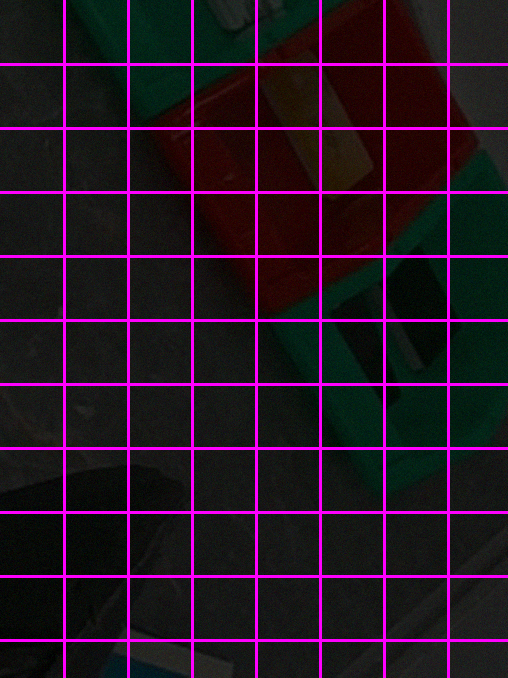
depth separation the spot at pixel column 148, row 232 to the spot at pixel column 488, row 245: 3.9 inches.
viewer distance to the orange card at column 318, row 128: 24.0 inches.
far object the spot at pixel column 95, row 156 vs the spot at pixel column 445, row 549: The spot at pixel column 445, row 549.
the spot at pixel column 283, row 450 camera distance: 22.1 inches.
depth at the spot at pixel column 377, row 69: 23.5 inches.
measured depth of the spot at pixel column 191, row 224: 21.4 inches.
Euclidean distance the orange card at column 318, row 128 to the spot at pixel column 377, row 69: 2.0 inches.
